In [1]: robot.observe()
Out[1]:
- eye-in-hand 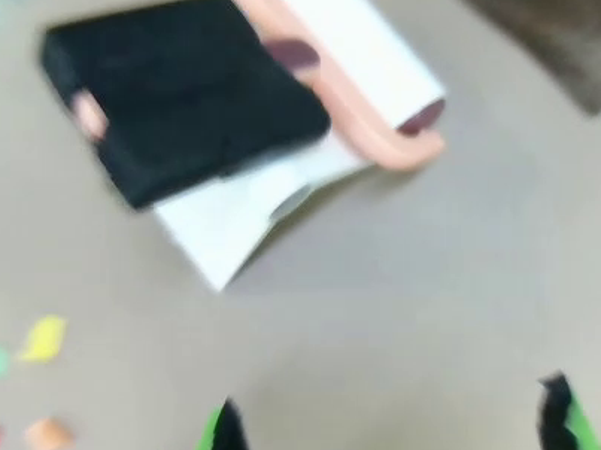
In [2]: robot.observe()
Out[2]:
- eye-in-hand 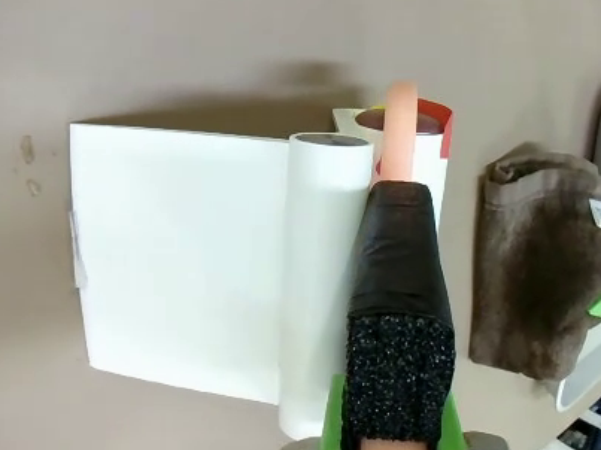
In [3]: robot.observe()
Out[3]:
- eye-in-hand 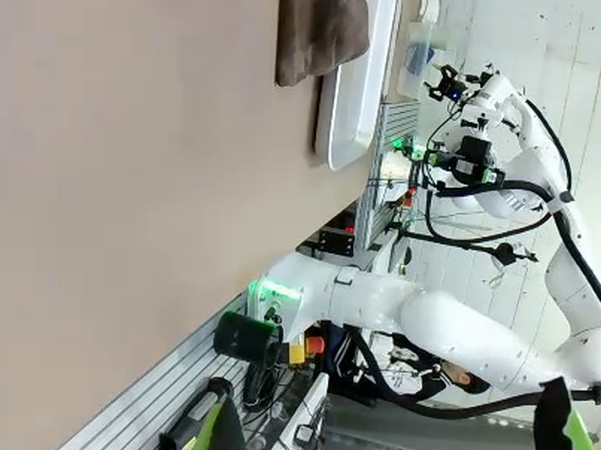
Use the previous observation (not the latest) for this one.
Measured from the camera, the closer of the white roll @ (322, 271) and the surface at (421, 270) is the surface at (421, 270).
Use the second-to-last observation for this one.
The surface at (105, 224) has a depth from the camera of 194 millimetres.
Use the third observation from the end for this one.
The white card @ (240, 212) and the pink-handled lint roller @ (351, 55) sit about 91 millimetres from each other.
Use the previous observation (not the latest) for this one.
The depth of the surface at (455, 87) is 308 millimetres.
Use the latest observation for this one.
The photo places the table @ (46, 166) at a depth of 292 millimetres.
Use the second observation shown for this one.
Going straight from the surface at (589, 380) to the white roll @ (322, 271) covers 562 millimetres.
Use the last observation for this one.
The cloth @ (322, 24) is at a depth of 593 millimetres.
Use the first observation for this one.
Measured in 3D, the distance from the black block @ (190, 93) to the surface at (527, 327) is 215 millimetres.
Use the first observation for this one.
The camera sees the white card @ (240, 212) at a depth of 252 millimetres.
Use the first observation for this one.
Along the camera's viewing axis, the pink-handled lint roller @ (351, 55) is 250 millimetres out.
